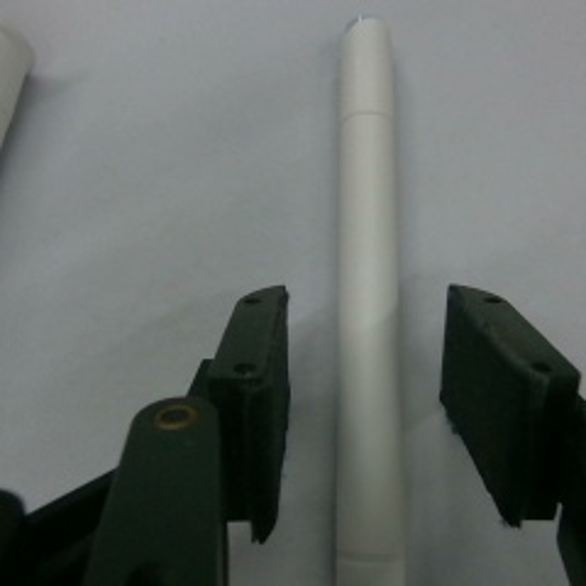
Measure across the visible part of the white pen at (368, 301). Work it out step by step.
Actual size ≈ 1.2 cm
Edges: (340, 301), (396, 301)
Size in pixels = 396 − 340 = 56 px
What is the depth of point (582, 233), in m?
0.122
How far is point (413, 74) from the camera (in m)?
0.135
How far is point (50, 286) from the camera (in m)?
0.122
